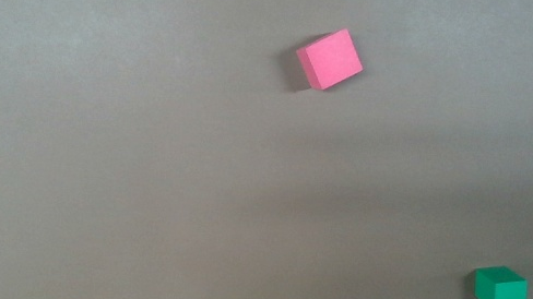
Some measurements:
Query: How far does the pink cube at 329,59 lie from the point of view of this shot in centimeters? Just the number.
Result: 55.0
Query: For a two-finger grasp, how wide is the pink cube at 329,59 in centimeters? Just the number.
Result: 6.9
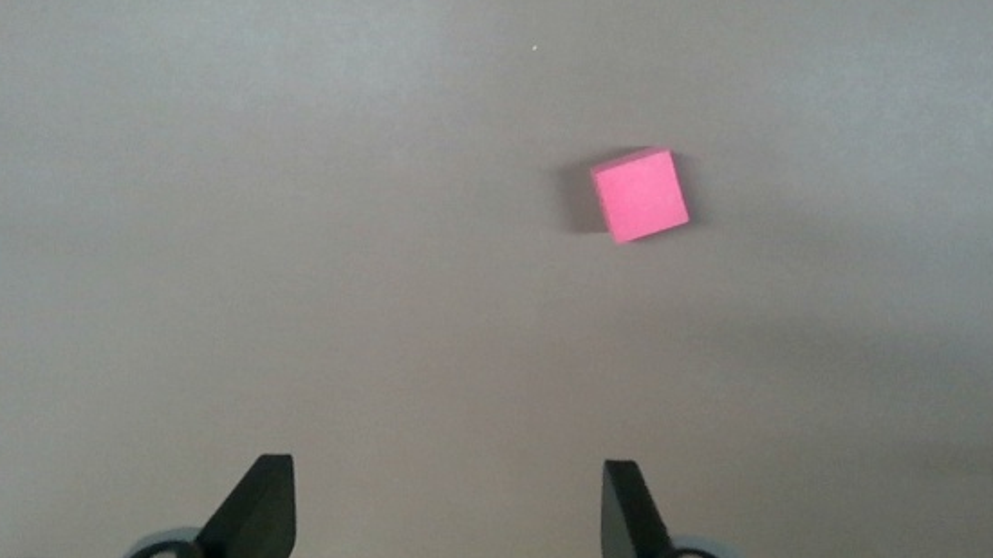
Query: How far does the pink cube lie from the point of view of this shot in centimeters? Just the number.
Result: 54.6
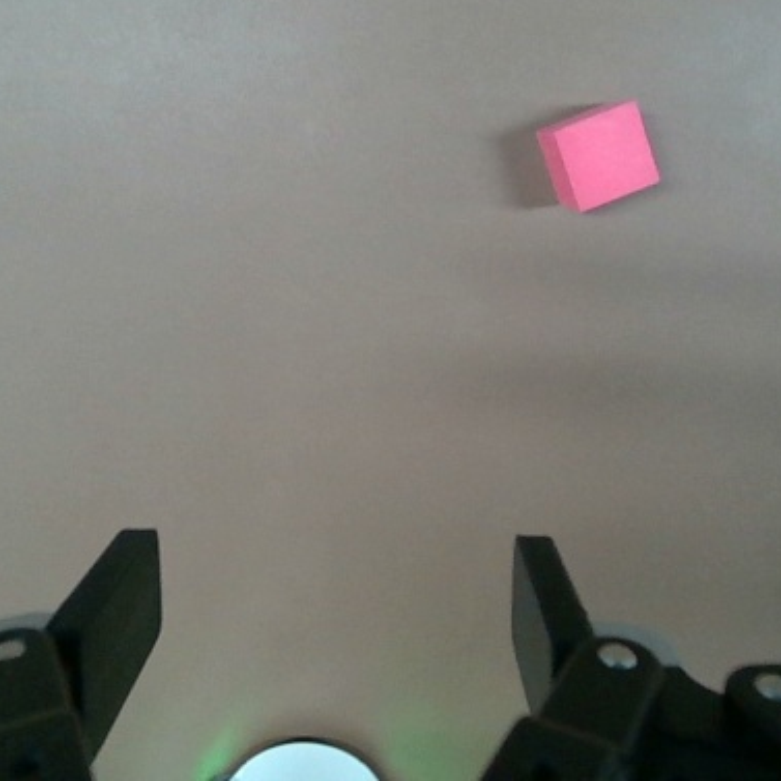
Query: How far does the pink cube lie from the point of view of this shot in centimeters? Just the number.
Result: 54.7
